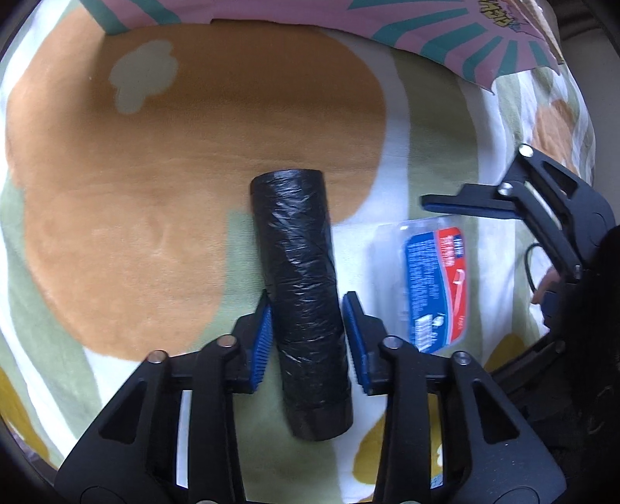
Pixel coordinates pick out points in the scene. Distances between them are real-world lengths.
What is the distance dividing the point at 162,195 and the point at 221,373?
8.6cm

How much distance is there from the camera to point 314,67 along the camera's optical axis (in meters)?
0.113

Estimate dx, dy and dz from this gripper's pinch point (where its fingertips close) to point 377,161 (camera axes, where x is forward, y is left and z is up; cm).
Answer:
(0.0, -3.9, 7.9)

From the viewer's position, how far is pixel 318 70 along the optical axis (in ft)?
0.374

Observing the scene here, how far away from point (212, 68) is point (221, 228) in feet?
0.291

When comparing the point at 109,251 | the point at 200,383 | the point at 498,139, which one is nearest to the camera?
the point at 200,383

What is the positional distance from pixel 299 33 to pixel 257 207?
11.4 cm

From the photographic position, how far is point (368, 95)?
124mm

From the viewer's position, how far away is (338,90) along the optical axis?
0.119m

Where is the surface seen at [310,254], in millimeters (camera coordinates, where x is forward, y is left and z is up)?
(97, 0, -7)

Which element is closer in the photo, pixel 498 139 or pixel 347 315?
pixel 347 315

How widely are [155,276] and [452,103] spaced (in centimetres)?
23.2

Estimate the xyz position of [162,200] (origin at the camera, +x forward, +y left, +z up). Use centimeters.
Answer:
(10.0, 7.2, 1.8)

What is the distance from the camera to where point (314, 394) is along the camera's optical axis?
93mm

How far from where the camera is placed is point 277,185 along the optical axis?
0.096 metres

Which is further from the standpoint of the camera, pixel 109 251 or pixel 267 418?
pixel 267 418

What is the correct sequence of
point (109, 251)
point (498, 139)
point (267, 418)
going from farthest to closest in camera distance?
point (498, 139) > point (267, 418) > point (109, 251)

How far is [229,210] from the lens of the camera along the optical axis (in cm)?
11.2

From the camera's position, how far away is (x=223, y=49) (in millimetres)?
97

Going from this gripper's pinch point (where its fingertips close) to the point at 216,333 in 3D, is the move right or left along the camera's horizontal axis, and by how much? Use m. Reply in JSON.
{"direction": "left", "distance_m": 0.049}

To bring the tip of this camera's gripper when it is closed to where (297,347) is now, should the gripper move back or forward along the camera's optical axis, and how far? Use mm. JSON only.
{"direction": "back", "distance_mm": 35}

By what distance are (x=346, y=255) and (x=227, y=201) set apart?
69 mm

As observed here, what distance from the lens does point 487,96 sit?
0.517 feet

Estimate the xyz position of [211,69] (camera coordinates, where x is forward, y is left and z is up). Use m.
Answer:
(0.097, 0.053, 0.091)

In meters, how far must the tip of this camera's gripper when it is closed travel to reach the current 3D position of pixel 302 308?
0.035

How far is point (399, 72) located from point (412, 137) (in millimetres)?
49

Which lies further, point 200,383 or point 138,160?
point 138,160
